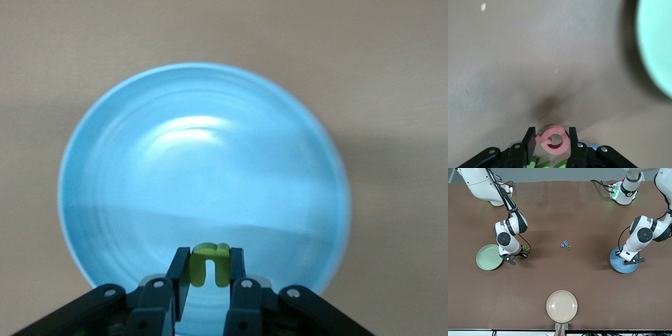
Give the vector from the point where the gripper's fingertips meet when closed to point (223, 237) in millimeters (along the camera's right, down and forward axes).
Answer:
(8, -11, 46)

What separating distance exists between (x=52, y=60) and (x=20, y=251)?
0.543 ft

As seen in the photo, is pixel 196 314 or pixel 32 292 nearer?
pixel 196 314

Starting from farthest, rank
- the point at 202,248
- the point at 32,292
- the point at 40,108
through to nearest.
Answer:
the point at 32,292 > the point at 40,108 > the point at 202,248

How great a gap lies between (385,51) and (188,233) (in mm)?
190

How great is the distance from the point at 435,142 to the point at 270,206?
0.124 m

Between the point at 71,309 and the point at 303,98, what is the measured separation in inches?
6.98

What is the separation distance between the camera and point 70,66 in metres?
0.202

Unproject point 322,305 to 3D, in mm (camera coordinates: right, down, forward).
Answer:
(37, 51, 102)

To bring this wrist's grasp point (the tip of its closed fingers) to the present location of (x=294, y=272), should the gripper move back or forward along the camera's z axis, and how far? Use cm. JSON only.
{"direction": "forward", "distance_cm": 3.9}

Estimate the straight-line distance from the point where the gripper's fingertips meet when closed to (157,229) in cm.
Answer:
6.8

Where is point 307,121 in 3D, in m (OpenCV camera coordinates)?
(0.052, -0.032, 0.173)

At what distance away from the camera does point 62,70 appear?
0.668ft

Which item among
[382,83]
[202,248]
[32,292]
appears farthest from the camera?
[32,292]

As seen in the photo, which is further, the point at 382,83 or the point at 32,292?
the point at 32,292

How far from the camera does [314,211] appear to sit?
0.196 meters

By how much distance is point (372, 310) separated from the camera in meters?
0.216

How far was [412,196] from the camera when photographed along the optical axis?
19.7 cm

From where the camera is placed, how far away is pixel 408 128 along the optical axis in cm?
18.9

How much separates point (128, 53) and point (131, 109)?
0.044 metres

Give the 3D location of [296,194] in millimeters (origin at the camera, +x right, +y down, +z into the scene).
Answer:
(51, 17, 198)

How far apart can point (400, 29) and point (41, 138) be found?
0.901ft

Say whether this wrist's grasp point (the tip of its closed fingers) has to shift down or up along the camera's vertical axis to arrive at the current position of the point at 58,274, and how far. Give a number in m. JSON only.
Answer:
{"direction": "down", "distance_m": 0.030}

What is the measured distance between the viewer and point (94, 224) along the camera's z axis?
0.207 meters

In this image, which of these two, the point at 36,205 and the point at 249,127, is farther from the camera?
the point at 36,205

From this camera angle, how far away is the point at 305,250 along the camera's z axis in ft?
0.660

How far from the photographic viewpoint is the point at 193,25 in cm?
18.9
